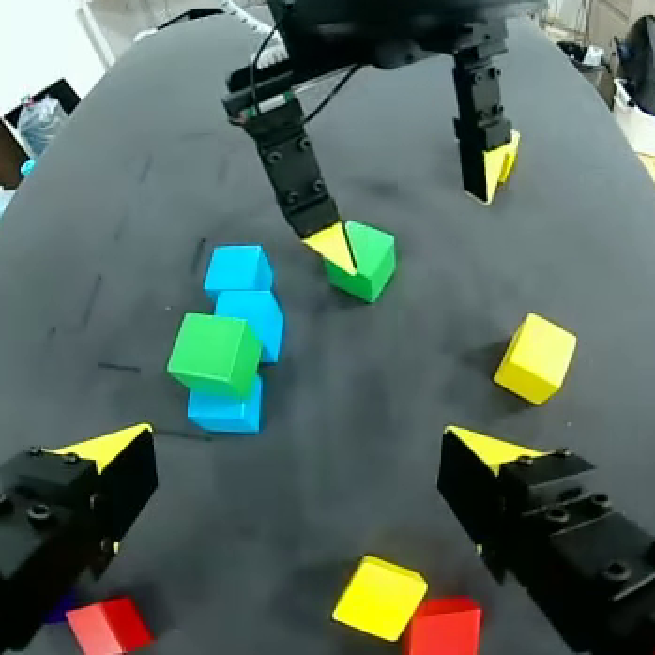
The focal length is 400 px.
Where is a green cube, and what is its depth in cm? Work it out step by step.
Position in the image: (216, 350)
Opposite edges: (172, 348), (258, 361)
Apparent size = √((258 − 172)² + (361 − 348)²) = 87 px
Physical size ≈ 3.9 cm
Depth = focal length × physical size ÷ apparent size = 400 × 3.9 ÷ 87 = 17.9 cm
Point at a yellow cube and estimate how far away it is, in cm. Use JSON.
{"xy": [537, 355], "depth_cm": 16.1}
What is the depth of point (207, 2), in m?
2.489
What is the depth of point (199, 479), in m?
0.191
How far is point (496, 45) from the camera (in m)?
0.142
